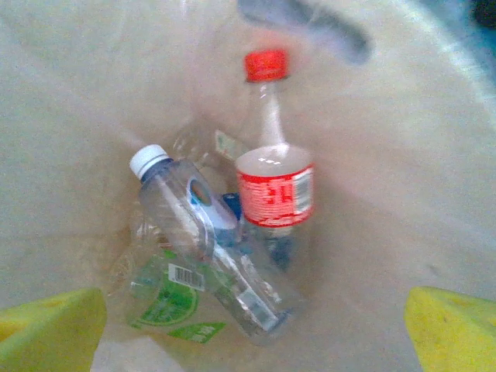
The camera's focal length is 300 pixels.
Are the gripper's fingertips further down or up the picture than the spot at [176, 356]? Up.
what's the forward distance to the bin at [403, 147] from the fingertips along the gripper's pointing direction 11 cm.
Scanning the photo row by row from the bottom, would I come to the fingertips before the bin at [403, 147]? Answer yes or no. Yes.
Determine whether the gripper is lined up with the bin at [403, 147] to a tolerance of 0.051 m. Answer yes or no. No.
